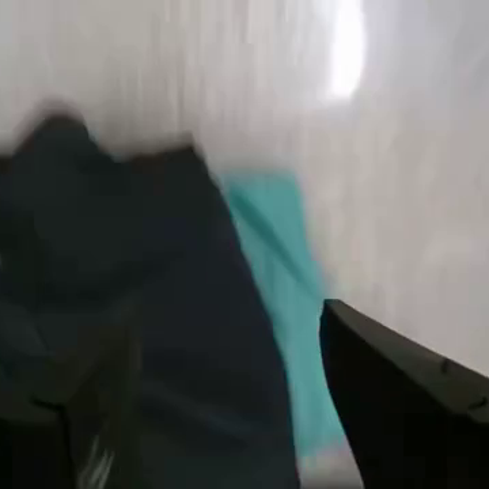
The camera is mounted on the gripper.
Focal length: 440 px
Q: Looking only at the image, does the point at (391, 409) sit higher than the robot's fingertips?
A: no
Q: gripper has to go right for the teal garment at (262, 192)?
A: yes
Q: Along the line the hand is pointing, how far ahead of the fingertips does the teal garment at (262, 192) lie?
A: about 0.176 m
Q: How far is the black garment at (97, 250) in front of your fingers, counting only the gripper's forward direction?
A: about 0.119 m
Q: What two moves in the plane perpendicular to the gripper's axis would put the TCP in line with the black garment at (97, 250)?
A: 0.058 m left, 0.027 m down
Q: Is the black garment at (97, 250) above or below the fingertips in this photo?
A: above
